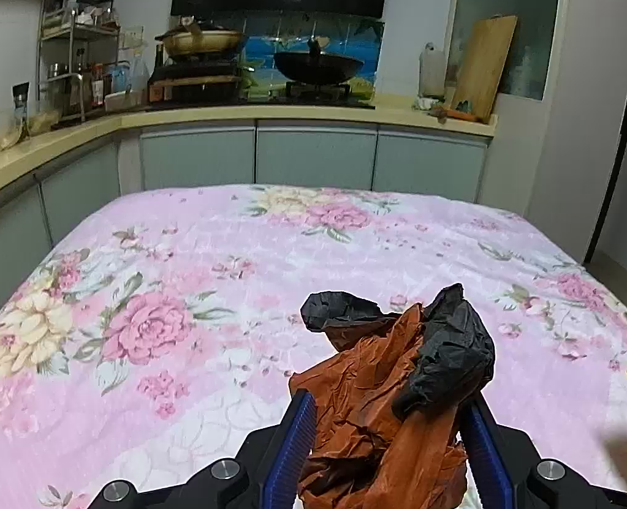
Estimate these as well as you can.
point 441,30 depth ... 1.42 metres
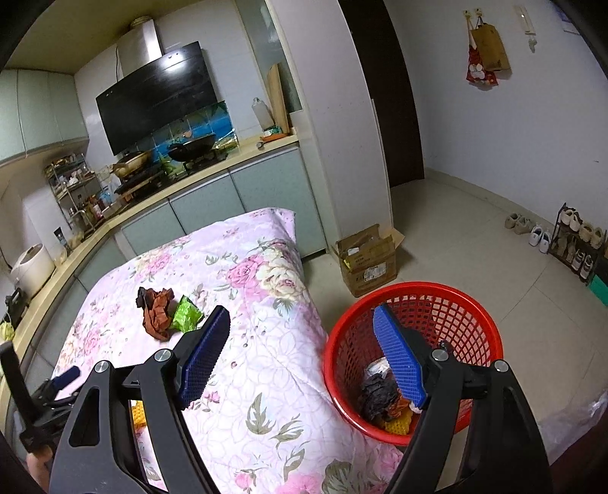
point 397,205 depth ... 1.76 metres
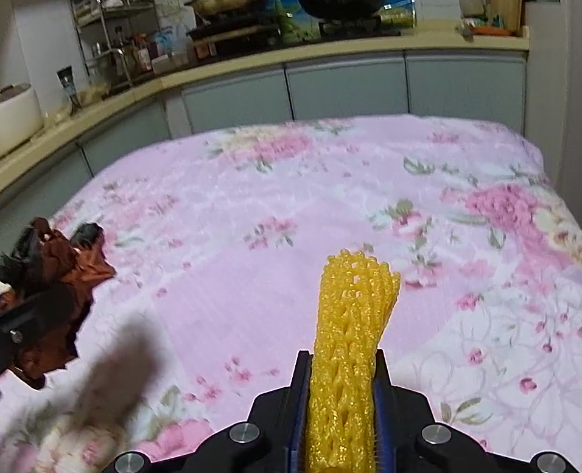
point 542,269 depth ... 0.20 metres
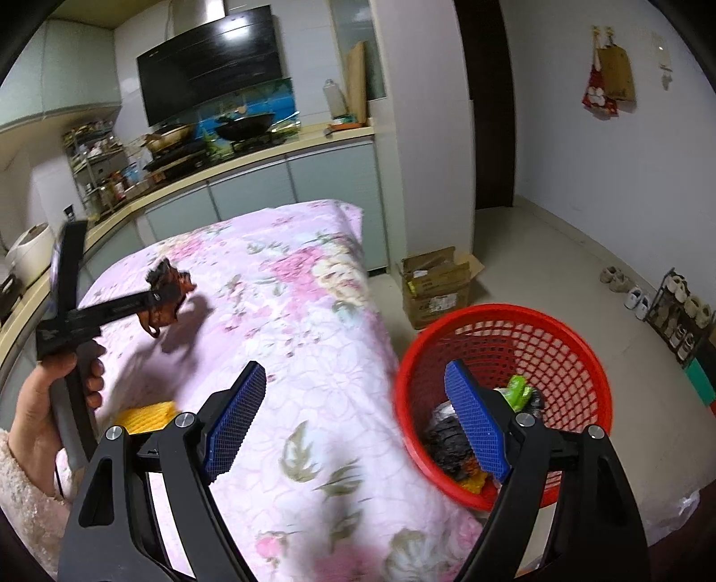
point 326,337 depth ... 0.24 metres
